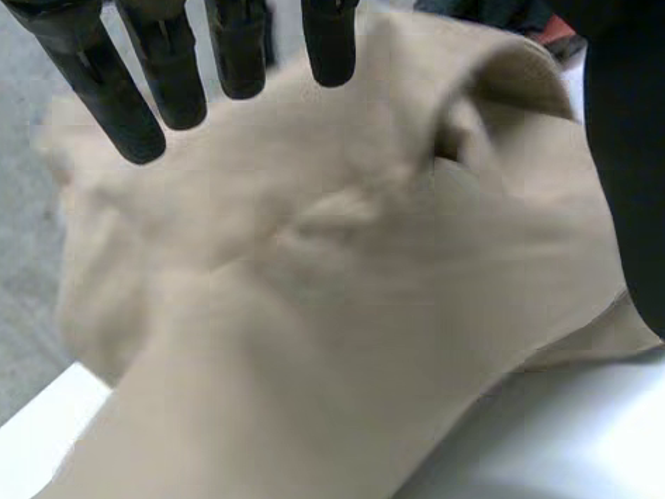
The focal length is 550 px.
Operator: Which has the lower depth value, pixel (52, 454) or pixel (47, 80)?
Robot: pixel (52, 454)
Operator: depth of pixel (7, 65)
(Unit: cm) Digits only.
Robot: 64.6
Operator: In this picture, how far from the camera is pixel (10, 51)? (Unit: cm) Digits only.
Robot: 64.9
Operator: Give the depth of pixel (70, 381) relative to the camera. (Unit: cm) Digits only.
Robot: 63.3
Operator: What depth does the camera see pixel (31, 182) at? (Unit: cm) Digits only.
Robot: 65.5
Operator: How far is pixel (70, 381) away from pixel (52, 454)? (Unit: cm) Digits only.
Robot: 13.5
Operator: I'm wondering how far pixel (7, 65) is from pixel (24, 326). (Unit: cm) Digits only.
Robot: 29.9
